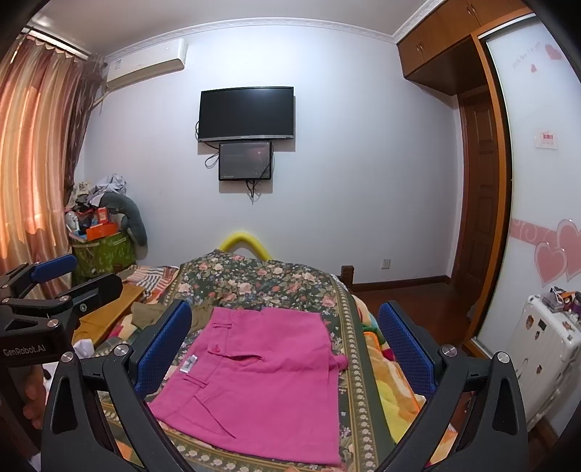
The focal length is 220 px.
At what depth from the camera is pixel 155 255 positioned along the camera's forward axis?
5.778ft

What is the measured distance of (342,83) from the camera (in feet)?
4.879

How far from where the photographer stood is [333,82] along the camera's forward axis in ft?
4.866

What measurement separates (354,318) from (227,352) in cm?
37.5

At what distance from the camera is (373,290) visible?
6.356ft

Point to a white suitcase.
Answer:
(541, 348)

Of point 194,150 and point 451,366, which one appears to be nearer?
point 451,366

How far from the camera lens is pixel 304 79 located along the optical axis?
1.470 metres

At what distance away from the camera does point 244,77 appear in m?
1.443

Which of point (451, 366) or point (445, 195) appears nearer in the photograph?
point (451, 366)

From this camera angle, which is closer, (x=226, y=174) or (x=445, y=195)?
(x=226, y=174)

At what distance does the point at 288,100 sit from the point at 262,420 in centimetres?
180.2

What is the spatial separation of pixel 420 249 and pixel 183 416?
2.227 metres

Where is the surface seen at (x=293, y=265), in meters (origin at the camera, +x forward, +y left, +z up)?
(0.979, -0.040, -0.109)

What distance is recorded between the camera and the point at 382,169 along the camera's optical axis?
1.686 meters

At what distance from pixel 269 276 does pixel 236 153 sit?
1036mm

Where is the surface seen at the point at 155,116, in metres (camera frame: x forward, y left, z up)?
(1.472, 1.102, 1.067)

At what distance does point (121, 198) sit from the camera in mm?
1455
